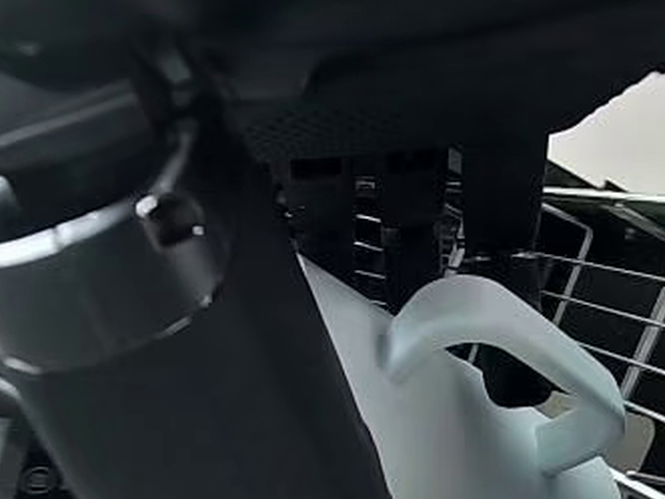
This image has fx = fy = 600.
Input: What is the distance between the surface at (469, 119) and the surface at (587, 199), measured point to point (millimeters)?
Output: It's about 304 millimeters.
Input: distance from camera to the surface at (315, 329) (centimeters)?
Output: Roughly 6.6 centimeters from the viewpoint.
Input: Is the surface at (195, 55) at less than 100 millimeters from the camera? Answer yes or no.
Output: yes
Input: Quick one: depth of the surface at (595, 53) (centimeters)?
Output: About 6.4 centimeters from the camera.
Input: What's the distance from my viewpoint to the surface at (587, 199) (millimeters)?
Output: The depth is 354 millimeters.
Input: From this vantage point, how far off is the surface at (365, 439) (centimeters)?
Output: It's roughly 7.2 centimeters from the lens.
